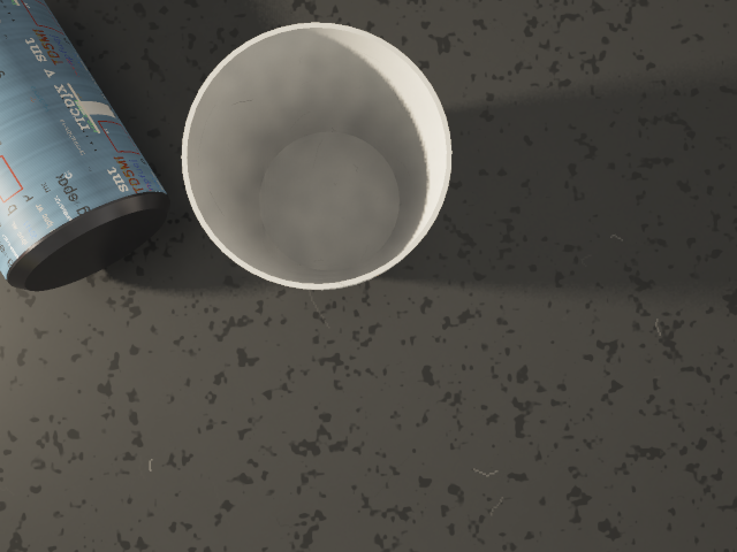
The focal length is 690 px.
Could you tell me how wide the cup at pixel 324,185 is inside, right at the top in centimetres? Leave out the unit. 7.8
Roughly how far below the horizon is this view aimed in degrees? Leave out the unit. 87
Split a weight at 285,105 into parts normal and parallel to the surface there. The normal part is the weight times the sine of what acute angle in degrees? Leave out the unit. 8
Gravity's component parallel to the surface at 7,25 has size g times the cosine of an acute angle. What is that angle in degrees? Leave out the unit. 50
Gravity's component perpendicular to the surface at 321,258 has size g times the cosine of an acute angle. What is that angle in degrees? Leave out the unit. 0
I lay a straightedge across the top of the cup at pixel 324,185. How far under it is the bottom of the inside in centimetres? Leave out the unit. 8.7
